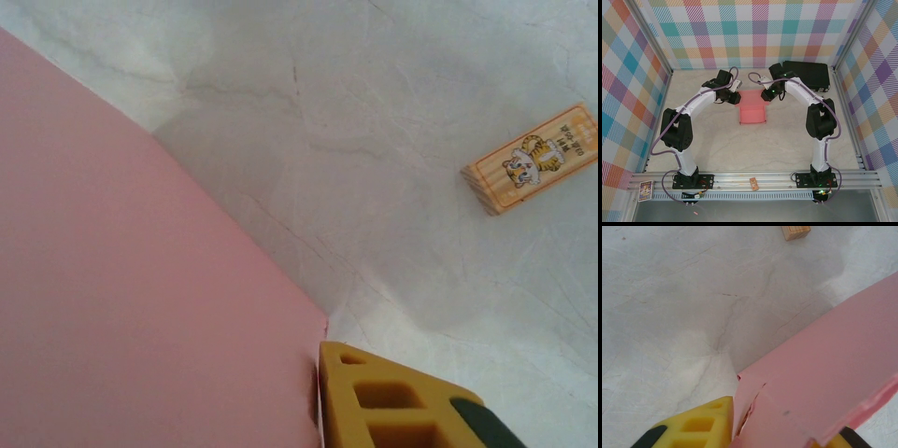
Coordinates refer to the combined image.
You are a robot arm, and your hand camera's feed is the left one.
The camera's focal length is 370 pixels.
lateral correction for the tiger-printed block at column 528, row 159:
right
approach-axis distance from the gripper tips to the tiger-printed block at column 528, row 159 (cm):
10
